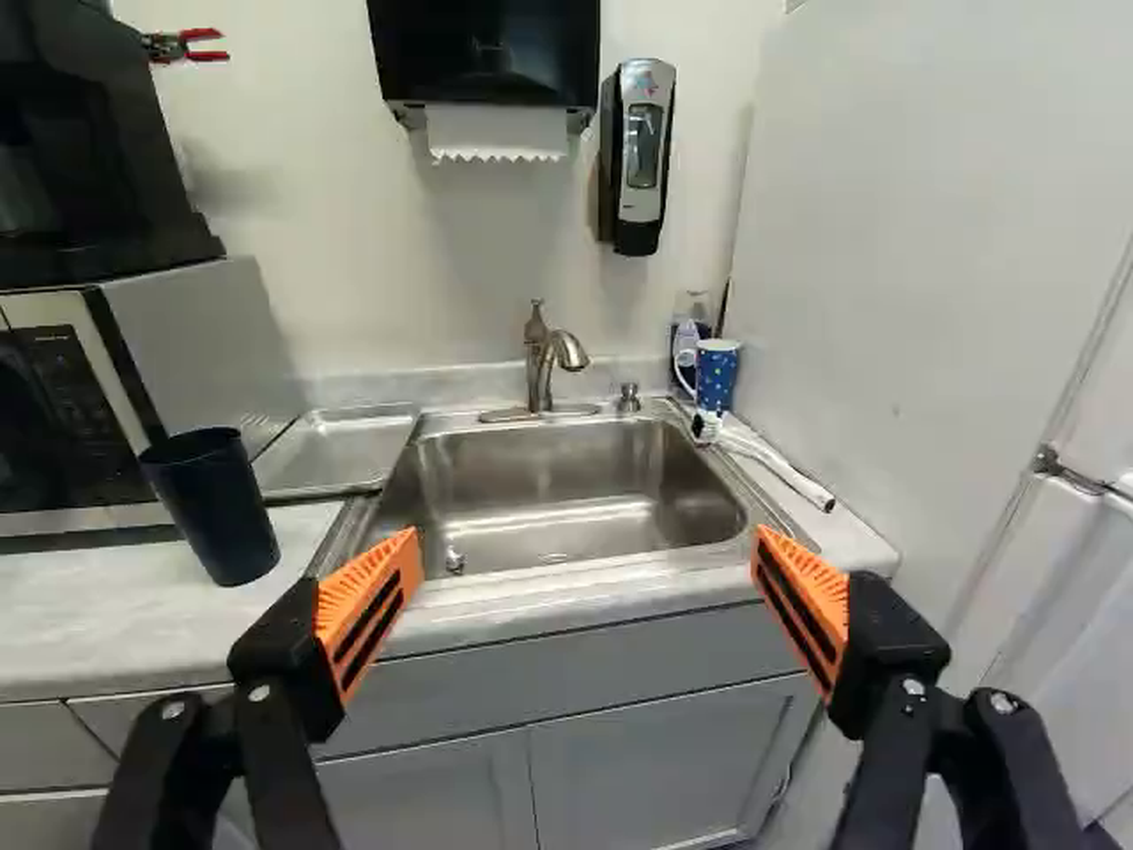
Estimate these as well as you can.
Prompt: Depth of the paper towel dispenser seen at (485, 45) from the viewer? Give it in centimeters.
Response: 48.8cm

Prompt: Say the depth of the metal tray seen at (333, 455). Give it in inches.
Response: 27.3in

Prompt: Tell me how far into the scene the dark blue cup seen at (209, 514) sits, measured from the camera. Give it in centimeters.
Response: 40.6cm

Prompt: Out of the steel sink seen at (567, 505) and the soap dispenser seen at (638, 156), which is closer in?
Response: the soap dispenser

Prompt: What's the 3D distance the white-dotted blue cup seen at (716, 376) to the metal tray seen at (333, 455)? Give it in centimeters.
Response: 69.2cm

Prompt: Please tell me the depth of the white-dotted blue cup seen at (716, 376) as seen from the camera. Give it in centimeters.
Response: 79.0cm

